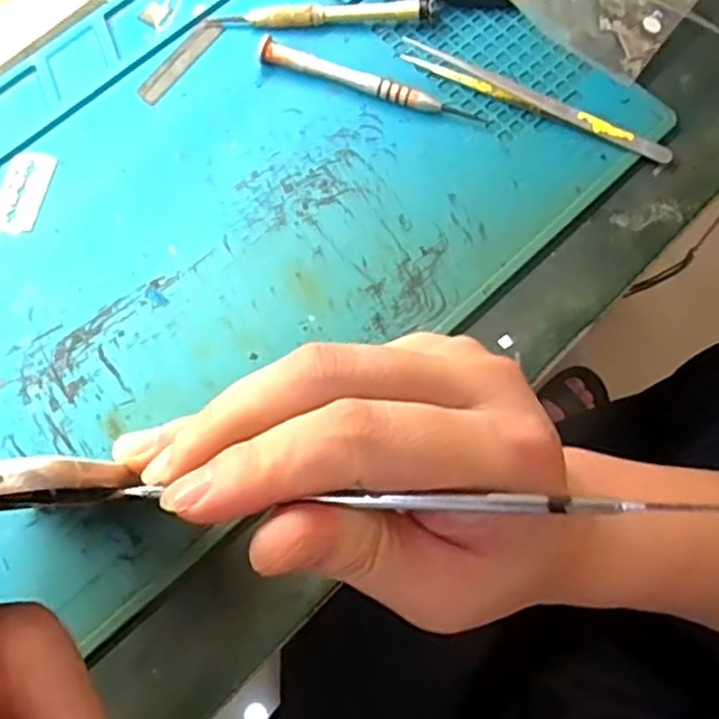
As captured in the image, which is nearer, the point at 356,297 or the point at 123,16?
the point at 356,297

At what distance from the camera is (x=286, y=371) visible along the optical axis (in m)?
0.17

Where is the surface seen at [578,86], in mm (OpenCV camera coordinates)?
(107, -134, 345)

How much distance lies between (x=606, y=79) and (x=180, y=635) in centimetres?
31.5

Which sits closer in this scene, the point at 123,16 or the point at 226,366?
the point at 226,366

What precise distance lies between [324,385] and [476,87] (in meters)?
0.23

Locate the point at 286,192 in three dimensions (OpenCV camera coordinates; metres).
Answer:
(-0.035, -0.079, 0.332)

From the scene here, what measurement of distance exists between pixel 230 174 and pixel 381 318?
0.334ft

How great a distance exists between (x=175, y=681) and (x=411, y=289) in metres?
0.18

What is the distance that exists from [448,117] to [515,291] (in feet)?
0.30

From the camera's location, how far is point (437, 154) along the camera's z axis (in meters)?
0.34

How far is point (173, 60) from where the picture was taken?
351 mm

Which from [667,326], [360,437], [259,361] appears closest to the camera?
[360,437]

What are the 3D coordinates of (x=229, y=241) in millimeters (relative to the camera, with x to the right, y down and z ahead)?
(-60, -55, 325)

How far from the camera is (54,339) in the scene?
313 millimetres

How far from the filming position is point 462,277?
319 mm

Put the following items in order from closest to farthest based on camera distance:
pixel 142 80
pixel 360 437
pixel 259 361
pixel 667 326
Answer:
pixel 360 437 < pixel 259 361 < pixel 142 80 < pixel 667 326

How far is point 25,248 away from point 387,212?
170mm

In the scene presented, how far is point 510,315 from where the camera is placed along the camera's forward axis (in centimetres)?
31.8

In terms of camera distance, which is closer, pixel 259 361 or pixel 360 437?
pixel 360 437

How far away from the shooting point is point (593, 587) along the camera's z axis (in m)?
0.24

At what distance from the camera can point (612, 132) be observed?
332 millimetres

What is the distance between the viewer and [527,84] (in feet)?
1.13
